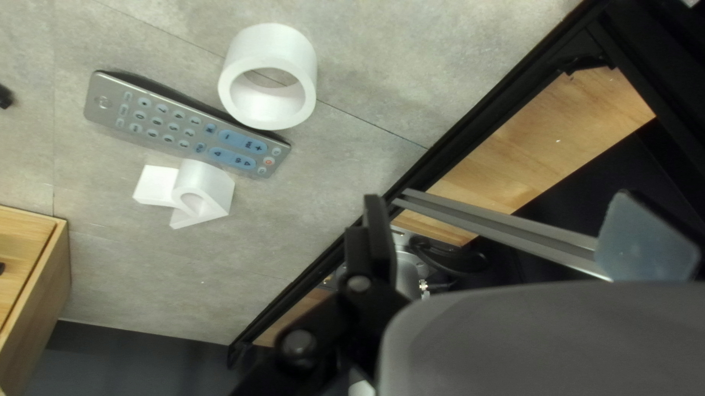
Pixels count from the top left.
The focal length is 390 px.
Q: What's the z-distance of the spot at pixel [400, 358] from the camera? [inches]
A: Approximately 2.9 in.
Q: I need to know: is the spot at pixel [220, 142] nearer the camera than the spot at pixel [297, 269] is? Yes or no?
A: Yes.
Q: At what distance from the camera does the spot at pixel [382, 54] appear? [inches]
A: The spot at pixel [382, 54] sits about 11.5 in away.
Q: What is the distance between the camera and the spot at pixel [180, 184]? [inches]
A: I'd estimate 13.7 in.
